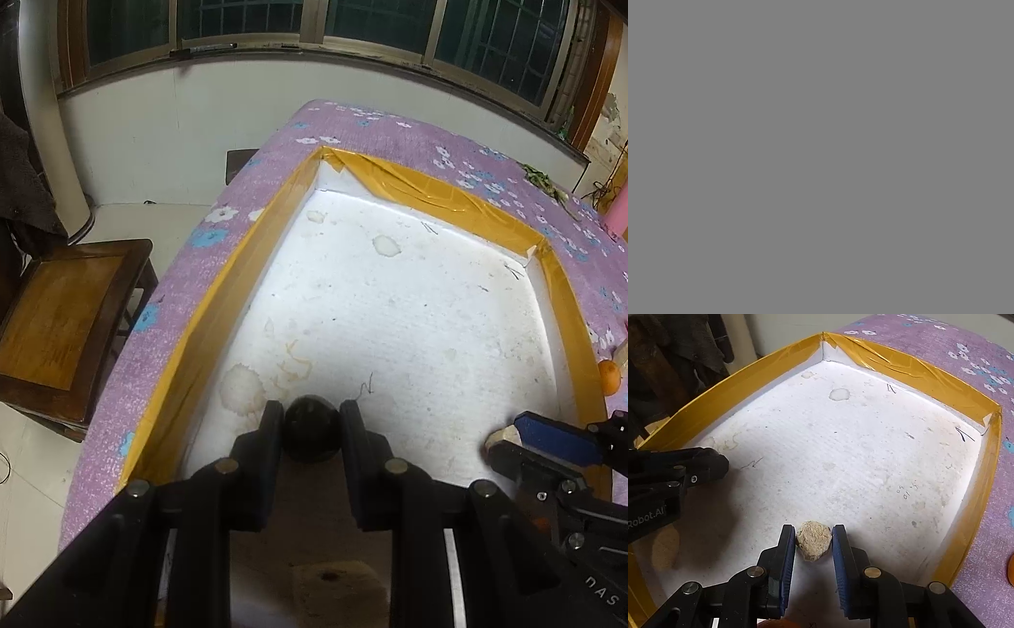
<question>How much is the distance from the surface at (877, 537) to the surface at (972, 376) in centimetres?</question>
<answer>I'd say 29.8 centimeters.</answer>
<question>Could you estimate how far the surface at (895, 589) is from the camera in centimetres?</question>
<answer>6.6 centimeters, roughly.</answer>
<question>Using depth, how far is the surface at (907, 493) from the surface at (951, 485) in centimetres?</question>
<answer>~4.2 centimeters</answer>
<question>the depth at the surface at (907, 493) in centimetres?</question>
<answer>Roughly 14.7 centimeters.</answer>
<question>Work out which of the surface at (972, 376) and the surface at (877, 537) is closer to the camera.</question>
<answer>The surface at (877, 537) is the nearer one.</answer>
